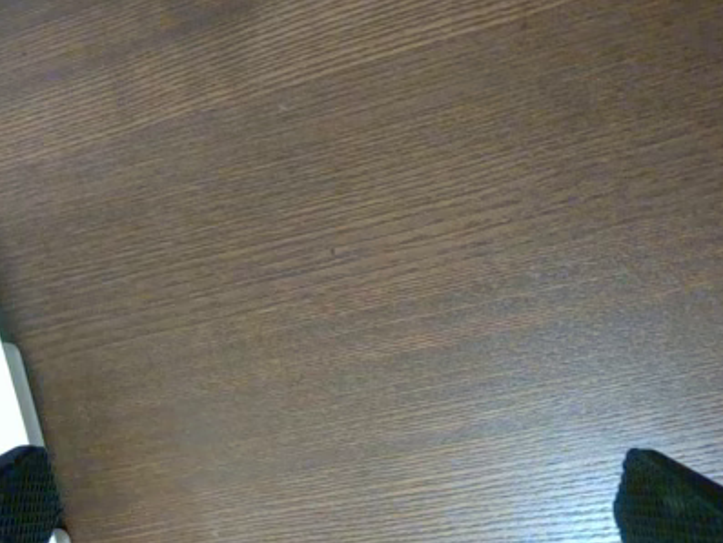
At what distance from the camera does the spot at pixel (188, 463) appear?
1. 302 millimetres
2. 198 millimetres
1
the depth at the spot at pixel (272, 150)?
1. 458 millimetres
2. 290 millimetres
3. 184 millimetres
2
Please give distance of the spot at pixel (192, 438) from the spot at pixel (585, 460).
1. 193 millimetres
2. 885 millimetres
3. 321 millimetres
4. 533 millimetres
1
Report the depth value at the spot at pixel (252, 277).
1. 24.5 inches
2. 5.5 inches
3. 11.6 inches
3
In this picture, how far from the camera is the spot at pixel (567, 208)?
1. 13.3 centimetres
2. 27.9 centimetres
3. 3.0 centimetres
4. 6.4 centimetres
2
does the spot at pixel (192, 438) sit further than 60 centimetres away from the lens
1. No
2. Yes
1
